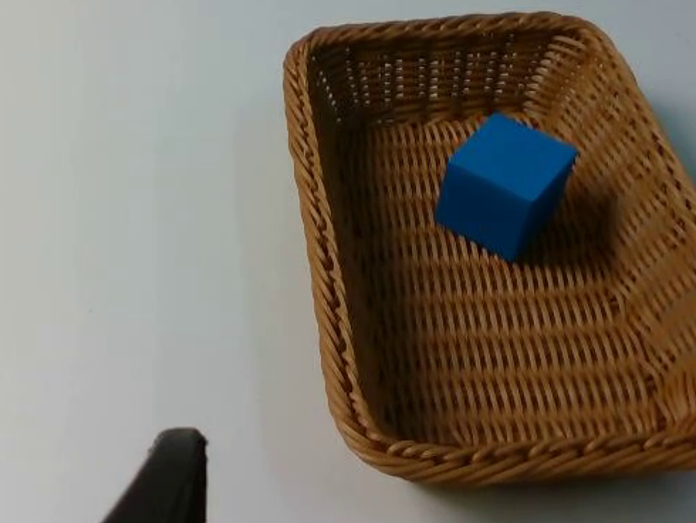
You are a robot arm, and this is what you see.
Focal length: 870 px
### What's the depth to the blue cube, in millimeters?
458 mm.

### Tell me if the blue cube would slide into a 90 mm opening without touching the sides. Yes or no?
Yes.

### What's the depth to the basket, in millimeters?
439 mm.

